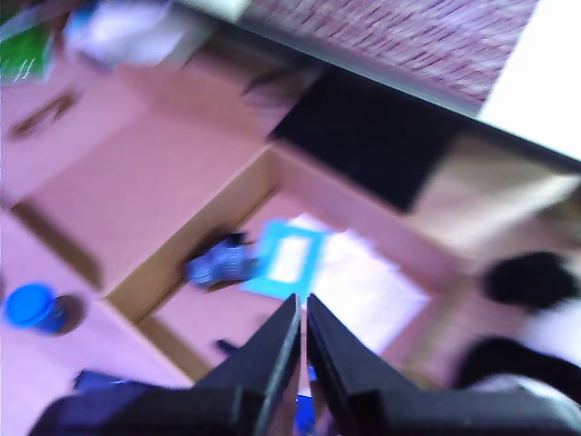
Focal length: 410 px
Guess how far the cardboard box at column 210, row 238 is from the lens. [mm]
390 millimetres.
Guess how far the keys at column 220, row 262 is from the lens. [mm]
363 millimetres.
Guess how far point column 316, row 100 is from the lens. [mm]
517 millimetres.
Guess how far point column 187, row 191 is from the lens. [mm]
378 millimetres.
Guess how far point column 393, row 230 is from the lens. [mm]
365 millimetres.
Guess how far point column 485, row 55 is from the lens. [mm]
298 millimetres.
